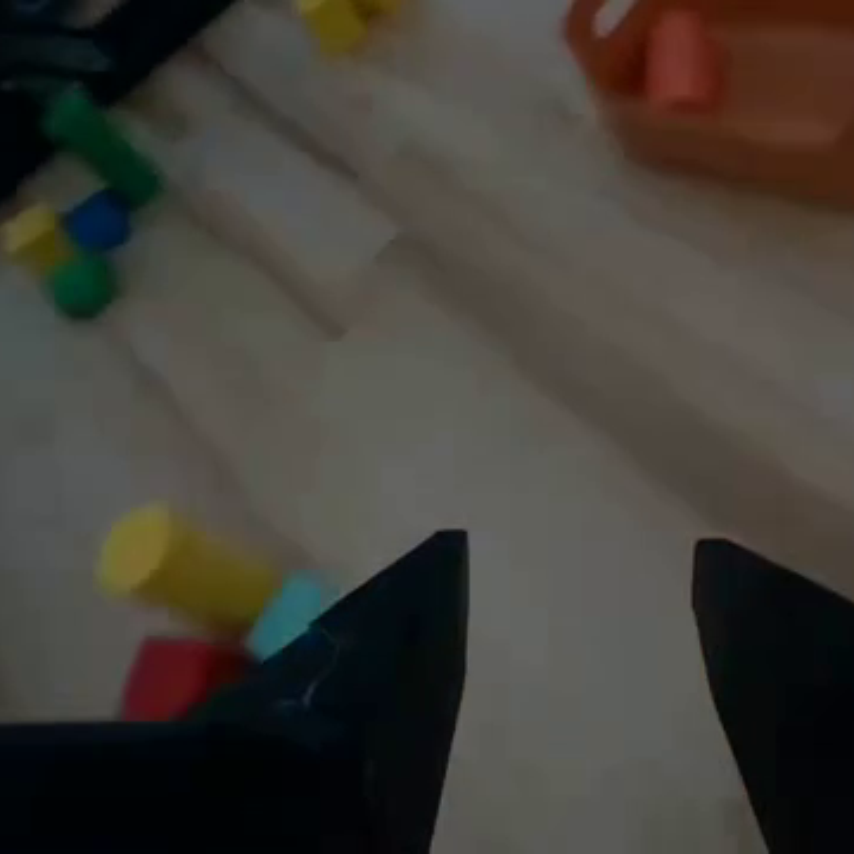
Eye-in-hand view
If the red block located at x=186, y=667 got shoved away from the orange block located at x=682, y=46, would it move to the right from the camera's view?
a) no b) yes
a) no
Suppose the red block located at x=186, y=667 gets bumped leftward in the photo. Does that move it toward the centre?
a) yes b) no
b) no
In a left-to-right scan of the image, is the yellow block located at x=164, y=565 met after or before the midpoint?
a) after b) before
b) before
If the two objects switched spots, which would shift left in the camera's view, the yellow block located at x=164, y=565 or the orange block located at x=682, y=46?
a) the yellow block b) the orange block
b) the orange block
